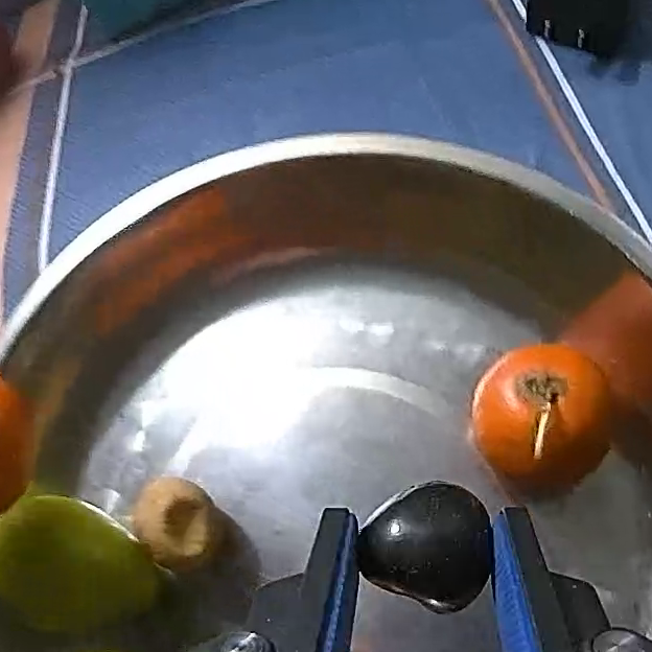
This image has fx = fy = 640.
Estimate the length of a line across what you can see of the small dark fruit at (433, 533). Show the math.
Physical span ≈ 2.5 cm
Edge pixels: (406, 597), (455, 483)
Span in pixels = √((455 − 406)² + (597 − 483)²) = 124 px
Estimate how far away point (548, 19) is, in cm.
21.7
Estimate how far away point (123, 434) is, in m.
0.187
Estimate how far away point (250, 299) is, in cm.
19.6
